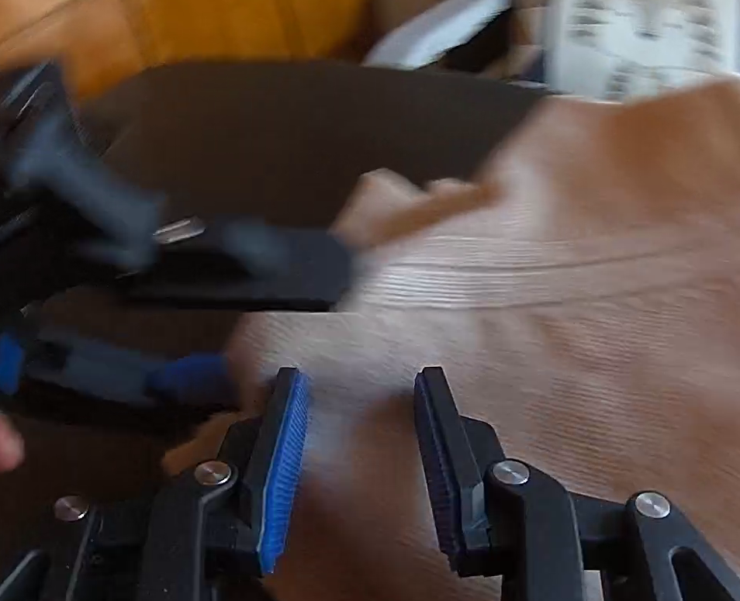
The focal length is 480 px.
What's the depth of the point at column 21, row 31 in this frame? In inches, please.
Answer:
21.4 inches
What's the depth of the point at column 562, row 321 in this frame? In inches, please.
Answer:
5.5 inches
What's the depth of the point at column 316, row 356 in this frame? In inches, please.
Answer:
5.8 inches
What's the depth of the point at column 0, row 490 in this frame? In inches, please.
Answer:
7.6 inches
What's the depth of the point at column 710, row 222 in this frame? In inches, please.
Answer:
5.3 inches
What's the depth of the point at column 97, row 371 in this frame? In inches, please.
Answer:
6.4 inches
